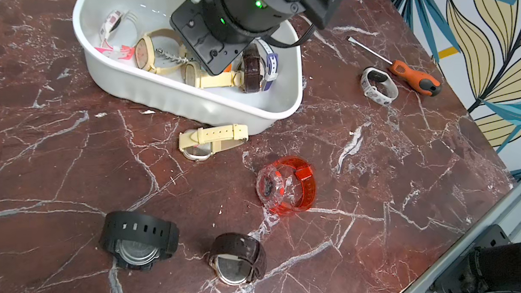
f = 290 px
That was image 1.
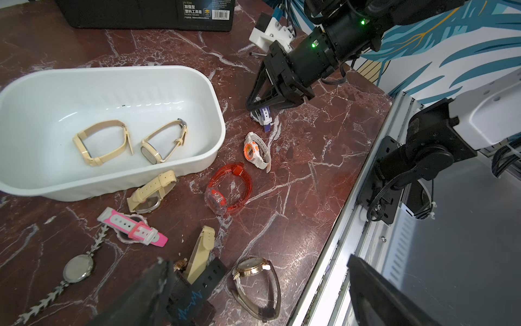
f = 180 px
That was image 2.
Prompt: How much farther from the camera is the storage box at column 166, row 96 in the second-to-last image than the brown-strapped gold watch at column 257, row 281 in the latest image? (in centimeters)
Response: 4.1 cm

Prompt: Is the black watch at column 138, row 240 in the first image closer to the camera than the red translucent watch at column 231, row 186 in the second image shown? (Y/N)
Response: Y

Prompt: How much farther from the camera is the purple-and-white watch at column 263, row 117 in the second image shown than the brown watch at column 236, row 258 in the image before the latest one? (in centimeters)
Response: 8.7 cm

